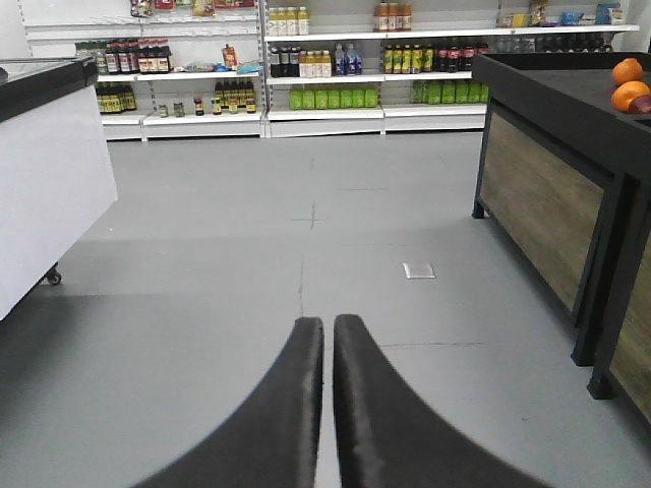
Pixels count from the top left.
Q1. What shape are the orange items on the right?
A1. They are round.

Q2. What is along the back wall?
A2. There are white shelves stocked with bottles and other goods.

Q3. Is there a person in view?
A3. No, nobody is visible.

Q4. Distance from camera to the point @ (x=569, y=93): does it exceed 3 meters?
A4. no

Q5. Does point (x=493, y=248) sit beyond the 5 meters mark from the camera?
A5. no

